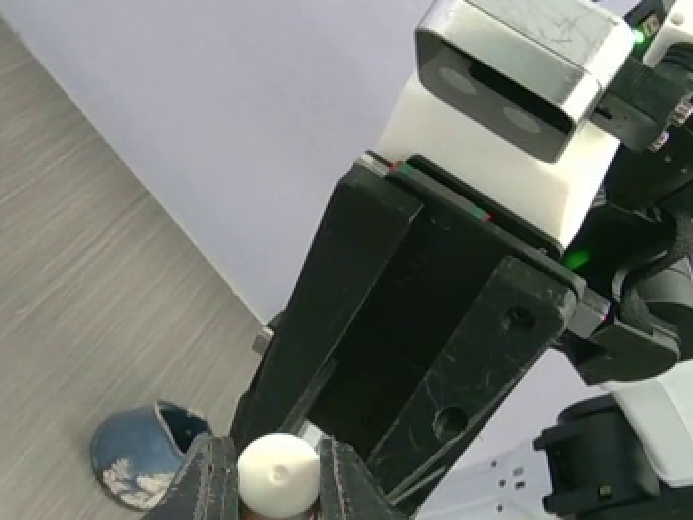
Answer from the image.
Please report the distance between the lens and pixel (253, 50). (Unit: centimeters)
81.1 centimeters
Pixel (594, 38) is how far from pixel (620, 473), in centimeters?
41.1 centimeters
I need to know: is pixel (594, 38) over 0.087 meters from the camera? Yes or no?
yes
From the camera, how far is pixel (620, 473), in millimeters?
515 millimeters
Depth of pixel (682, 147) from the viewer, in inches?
10.0 inches
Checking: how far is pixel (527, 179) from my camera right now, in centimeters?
21.2 centimeters
